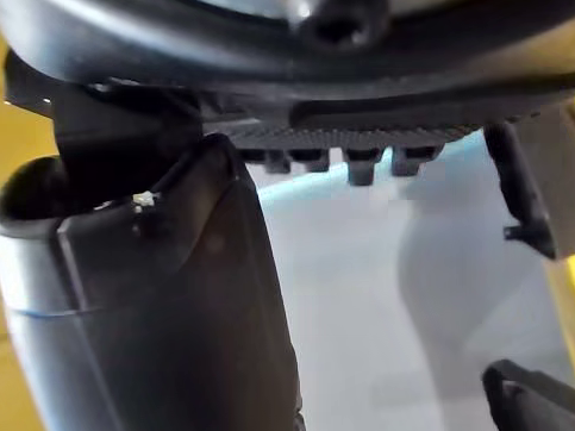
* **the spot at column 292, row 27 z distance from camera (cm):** 6.0
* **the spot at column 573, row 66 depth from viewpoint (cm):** 5.9
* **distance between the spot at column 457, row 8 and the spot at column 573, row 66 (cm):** 2.5
